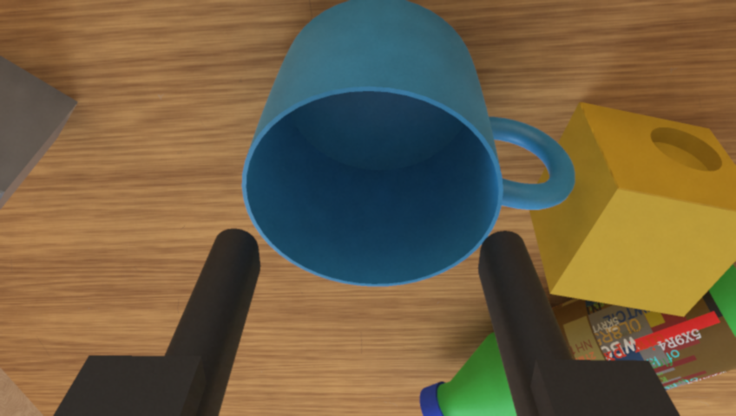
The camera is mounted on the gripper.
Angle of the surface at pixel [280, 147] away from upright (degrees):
2 deg
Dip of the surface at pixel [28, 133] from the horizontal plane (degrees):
90 deg
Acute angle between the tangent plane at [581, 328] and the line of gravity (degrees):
10 deg
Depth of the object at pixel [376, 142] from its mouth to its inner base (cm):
7.5 centimetres
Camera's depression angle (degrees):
48 deg
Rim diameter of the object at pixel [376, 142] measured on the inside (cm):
9.0 centimetres
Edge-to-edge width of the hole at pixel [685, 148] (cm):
3.1 centimetres
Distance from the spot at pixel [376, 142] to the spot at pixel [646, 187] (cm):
12.1 centimetres
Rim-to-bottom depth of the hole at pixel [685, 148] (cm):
0.8 centimetres
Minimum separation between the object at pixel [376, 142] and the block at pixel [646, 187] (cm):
0.9 centimetres
